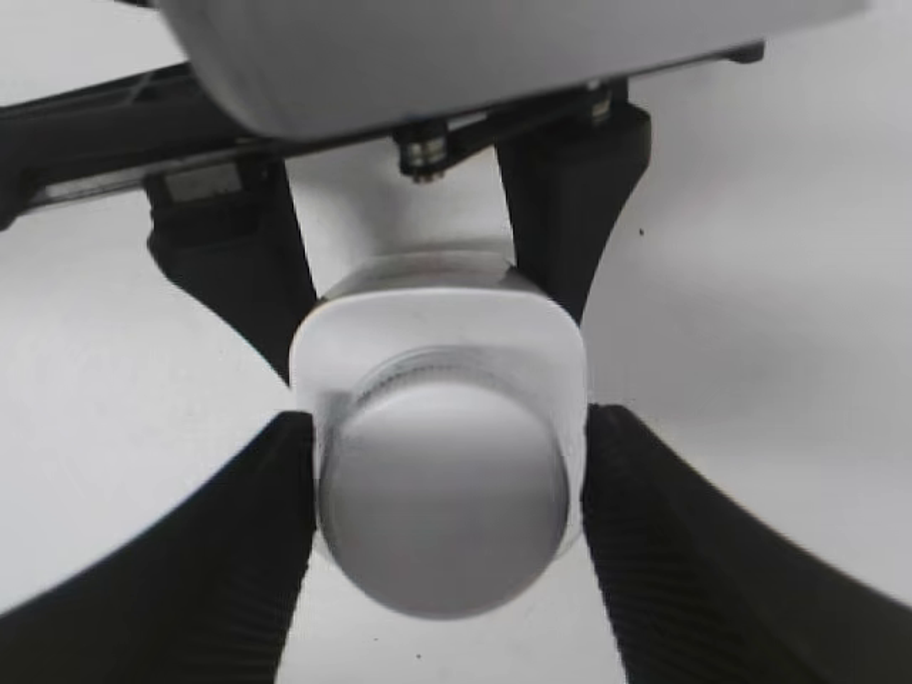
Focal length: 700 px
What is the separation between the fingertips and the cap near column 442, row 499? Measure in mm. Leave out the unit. 16
